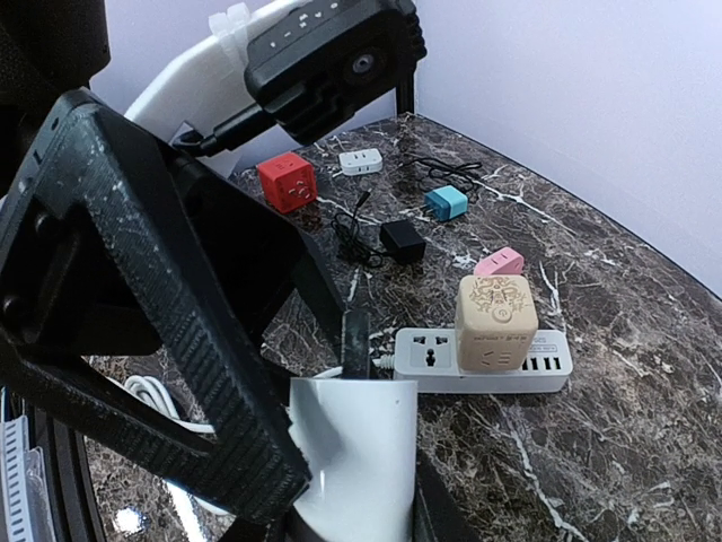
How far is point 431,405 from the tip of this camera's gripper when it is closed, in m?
0.241

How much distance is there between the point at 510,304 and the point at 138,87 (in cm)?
61.3

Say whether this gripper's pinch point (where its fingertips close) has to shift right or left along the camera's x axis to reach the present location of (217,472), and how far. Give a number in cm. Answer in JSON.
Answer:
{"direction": "left", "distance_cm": 2.3}

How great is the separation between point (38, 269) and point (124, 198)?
34mm

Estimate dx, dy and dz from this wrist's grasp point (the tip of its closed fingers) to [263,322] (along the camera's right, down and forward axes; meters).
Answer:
(-0.034, -0.033, 0.052)

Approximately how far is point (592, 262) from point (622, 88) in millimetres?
244

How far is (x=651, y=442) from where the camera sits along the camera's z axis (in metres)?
0.251

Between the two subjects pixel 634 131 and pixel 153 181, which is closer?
pixel 153 181

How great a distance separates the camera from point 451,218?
19.40 inches

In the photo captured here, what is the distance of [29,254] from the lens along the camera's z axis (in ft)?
0.204

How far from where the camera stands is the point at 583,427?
0.908 feet

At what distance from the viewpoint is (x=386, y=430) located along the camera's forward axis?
0.228 feet

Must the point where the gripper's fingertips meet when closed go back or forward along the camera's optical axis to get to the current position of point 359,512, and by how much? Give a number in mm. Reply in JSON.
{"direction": "back", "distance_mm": 29}

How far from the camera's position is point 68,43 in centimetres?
9.6

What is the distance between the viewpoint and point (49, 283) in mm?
66

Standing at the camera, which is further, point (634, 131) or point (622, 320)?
point (634, 131)

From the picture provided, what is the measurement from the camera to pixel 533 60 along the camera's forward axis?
493mm

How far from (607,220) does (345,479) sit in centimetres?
55.3

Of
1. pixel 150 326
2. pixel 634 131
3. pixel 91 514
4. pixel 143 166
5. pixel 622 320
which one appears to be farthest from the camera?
pixel 634 131

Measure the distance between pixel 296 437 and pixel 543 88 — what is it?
0.619 m

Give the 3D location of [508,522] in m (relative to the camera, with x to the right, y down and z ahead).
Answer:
(0.119, 0.188, 0.233)

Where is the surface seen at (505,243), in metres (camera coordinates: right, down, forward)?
(0.192, -0.036, 0.451)

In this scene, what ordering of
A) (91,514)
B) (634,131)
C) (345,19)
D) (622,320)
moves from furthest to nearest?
(634,131) → (622,320) → (91,514) → (345,19)

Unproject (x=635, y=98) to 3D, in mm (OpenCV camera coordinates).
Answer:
(376, -228, 379)

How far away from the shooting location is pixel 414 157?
2.031 ft

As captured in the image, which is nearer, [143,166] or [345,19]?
[143,166]

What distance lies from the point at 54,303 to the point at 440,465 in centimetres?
28.9
